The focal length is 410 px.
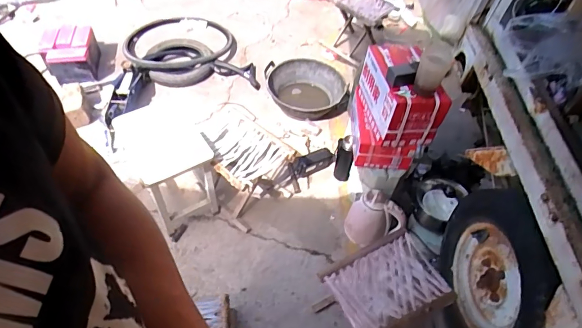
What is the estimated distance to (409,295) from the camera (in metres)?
1.132

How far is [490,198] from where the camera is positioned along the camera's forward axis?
46.54 inches

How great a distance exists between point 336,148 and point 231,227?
0.562m

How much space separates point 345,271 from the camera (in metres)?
1.148

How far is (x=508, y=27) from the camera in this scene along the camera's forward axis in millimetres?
1141

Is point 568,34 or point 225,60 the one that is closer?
point 568,34

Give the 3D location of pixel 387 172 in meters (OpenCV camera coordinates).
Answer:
(0.352, 0.030, 1.482)

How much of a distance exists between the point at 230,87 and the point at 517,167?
135.0 cm

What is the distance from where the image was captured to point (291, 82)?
80.42 inches

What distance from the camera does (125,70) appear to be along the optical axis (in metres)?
1.869

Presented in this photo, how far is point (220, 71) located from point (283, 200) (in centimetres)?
79.2

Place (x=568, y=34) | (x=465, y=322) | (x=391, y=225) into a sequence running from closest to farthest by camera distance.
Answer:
1. (x=568, y=34)
2. (x=465, y=322)
3. (x=391, y=225)

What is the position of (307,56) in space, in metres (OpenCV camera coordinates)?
(0.090, -0.603, 2.278)

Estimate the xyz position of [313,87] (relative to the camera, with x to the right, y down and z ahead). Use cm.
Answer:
(11.3, -37.7, 201.2)

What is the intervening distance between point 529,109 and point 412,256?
52.5cm

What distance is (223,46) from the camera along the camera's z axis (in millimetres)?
2091

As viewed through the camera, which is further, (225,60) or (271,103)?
(225,60)

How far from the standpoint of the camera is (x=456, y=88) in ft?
7.081

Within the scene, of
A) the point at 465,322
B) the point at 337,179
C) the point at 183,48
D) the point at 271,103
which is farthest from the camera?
the point at 183,48

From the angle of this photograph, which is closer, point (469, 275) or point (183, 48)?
point (469, 275)

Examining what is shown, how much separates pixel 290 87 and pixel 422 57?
2.648 ft

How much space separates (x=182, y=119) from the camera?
6.249 ft

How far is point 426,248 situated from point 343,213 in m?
0.355
